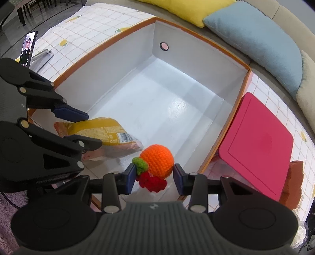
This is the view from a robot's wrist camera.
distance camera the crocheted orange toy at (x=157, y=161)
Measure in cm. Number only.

13.9

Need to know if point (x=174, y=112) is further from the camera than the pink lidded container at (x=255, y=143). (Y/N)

Y

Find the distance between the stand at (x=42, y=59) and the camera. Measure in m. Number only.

0.320

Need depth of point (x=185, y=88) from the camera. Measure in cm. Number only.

31.2

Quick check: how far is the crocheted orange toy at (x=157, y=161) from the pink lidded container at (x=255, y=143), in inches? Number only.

4.9

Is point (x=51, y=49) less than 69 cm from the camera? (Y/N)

Y

